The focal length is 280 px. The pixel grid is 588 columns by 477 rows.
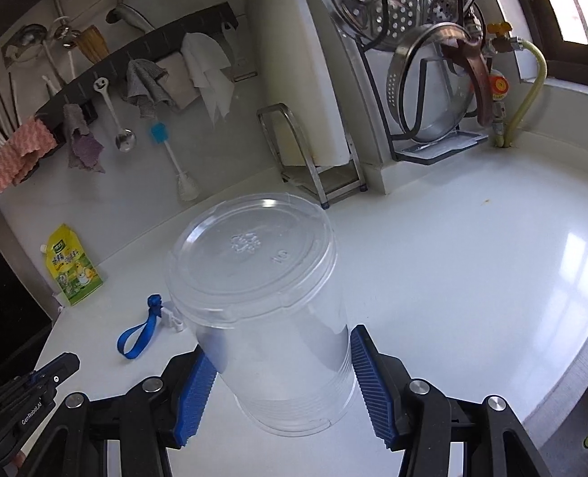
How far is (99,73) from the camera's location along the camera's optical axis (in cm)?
36.2

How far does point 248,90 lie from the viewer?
506mm

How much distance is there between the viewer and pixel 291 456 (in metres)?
0.137

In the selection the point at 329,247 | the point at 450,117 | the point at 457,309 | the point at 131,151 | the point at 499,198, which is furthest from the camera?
the point at 131,151

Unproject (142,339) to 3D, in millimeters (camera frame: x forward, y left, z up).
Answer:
(284, 186, -119)

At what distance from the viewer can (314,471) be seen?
0.124 metres

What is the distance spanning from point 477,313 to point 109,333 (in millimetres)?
471

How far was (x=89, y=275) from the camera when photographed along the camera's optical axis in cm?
51.5

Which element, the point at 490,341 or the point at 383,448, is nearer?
the point at 383,448

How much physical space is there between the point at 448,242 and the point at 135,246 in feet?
1.966

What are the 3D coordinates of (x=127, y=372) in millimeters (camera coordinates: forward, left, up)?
(255, 197, -153)

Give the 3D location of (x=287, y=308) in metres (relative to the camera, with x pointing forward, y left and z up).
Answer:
(0.074, 0.002, -0.019)

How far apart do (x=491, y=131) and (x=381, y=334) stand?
0.450 meters

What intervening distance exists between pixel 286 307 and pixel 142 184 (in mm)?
570

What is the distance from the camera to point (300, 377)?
0.310 ft

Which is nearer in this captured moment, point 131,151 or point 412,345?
point 412,345

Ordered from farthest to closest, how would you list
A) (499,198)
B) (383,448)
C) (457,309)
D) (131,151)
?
(131,151) > (499,198) > (457,309) > (383,448)

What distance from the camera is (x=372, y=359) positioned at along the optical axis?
0.088 meters

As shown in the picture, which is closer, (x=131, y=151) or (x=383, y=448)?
(x=383, y=448)

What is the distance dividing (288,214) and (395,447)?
8.2 centimetres

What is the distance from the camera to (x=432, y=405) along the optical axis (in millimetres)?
61

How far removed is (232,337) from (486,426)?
0.081 meters

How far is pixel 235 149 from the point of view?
558mm
